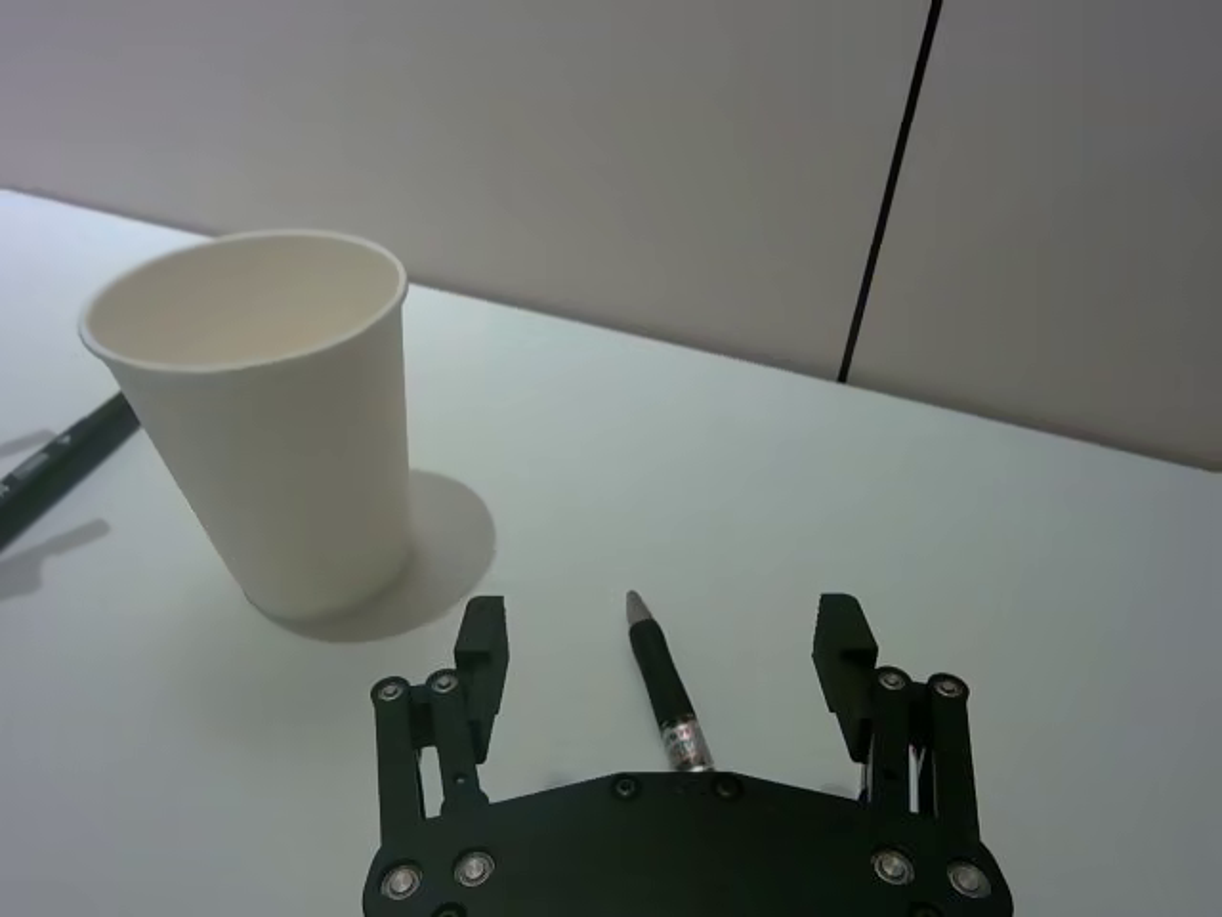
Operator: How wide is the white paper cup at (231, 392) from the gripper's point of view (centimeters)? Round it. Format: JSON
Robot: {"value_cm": 8}
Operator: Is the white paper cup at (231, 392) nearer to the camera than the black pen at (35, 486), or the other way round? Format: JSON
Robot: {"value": "white paper cup"}
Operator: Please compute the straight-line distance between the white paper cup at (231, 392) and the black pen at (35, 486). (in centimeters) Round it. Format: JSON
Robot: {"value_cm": 17}
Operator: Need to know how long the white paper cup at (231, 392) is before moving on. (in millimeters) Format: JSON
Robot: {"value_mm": 127}
